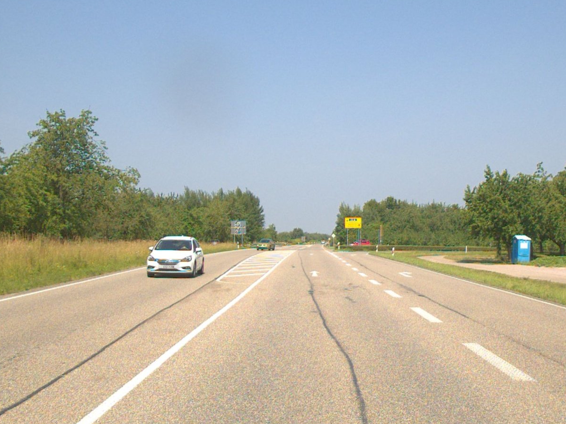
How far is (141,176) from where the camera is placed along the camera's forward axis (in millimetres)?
61754

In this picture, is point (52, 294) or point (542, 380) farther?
point (52, 294)

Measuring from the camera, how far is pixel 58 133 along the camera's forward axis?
58.6 m

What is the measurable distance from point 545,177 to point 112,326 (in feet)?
197

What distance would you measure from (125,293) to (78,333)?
8.53 meters

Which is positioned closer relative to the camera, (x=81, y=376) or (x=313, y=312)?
(x=81, y=376)

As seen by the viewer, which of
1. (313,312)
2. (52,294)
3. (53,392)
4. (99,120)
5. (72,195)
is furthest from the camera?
(99,120)

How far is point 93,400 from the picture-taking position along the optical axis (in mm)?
7138

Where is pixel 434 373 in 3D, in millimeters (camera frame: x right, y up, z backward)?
(1726, -1759, -8611)

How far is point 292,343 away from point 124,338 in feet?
8.34

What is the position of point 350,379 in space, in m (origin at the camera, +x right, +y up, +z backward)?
(0.73, -1.73, -8.17)

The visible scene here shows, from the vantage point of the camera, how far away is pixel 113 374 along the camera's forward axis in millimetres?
8474

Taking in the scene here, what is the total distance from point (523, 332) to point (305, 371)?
539 cm

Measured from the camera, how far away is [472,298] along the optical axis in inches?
768

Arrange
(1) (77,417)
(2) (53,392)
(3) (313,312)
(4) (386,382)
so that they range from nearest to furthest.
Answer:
(1) (77,417) → (2) (53,392) → (4) (386,382) → (3) (313,312)

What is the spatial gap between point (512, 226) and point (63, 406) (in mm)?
59659

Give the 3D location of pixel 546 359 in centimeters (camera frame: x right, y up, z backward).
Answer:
(339, -180, -960)

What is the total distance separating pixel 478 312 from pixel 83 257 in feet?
87.4

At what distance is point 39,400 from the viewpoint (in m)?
7.09

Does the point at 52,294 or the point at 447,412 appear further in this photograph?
the point at 52,294

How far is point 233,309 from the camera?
54.2ft

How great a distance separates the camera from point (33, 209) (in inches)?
1979

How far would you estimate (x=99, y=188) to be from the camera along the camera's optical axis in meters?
59.0
